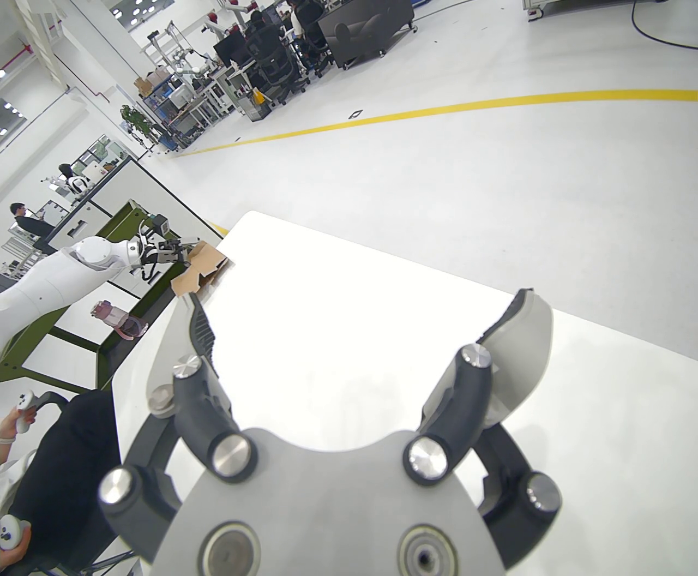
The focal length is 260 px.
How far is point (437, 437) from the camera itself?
0.190 ft

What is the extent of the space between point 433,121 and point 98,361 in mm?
2230

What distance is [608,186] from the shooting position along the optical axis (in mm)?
893

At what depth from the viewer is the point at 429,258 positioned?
3.711 ft

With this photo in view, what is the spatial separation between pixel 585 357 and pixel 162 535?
313 millimetres

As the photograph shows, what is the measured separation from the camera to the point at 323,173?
2026 mm

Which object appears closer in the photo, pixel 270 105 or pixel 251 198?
pixel 251 198

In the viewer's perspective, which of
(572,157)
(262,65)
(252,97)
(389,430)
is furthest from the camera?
(252,97)

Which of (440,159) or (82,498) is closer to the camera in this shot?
(82,498)

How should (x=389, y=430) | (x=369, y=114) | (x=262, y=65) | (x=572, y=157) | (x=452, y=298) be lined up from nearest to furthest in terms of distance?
(x=389, y=430) → (x=452, y=298) → (x=572, y=157) → (x=369, y=114) → (x=262, y=65)

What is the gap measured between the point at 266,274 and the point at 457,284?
0.376 meters

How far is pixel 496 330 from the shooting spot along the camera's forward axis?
7.7 centimetres

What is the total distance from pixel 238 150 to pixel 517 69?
321.4cm

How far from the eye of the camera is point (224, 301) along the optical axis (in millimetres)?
571

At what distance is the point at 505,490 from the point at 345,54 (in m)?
4.075

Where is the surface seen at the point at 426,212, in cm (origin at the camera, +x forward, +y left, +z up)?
(128.9, -42.6, 30.4)

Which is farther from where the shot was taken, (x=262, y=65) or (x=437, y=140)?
(x=262, y=65)

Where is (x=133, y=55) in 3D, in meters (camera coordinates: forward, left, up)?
(4.315, 3.765, 3.934)

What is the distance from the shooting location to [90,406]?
59.3cm

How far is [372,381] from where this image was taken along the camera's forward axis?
31.3 cm

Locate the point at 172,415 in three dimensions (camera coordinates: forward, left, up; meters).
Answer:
(0.076, 0.051, -0.043)

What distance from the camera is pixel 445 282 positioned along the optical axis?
0.333 meters

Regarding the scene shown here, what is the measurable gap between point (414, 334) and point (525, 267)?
0.819 metres
